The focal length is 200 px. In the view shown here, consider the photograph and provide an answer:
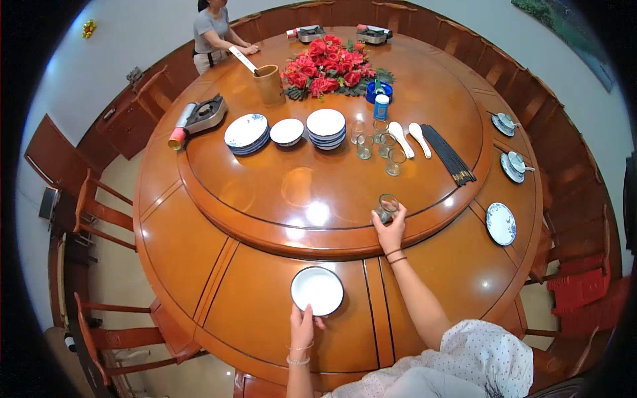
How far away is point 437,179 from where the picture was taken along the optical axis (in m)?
0.570

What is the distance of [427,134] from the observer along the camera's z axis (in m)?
0.632

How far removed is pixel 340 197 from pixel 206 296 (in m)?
0.524

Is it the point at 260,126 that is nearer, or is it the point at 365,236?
the point at 365,236

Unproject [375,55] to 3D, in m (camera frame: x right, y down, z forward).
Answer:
(0.301, -0.958, 1.037)

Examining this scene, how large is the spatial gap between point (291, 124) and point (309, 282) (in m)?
0.488

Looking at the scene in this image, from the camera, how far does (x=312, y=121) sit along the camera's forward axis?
0.560 metres

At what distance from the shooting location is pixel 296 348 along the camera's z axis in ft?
1.089

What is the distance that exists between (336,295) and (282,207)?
28.2cm

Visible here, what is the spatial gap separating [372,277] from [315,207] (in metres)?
0.247

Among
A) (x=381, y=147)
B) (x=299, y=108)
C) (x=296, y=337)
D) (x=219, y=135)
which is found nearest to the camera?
(x=296, y=337)

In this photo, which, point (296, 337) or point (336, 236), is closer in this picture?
point (296, 337)

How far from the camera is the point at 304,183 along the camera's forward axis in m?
0.588

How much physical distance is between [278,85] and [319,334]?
0.846m

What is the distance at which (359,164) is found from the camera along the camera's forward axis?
61.2 centimetres

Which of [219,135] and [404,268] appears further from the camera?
[219,135]

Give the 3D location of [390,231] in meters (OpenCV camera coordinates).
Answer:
(0.140, 0.065, 0.453)

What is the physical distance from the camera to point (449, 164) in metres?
0.577

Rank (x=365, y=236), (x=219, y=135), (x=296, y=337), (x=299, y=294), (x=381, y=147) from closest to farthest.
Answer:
(x=296, y=337)
(x=299, y=294)
(x=365, y=236)
(x=381, y=147)
(x=219, y=135)

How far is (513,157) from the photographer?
1.934 ft

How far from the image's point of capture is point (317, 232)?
0.514 metres

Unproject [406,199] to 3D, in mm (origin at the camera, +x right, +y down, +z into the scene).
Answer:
(221, -12, 553)

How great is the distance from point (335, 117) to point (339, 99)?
0.260 meters
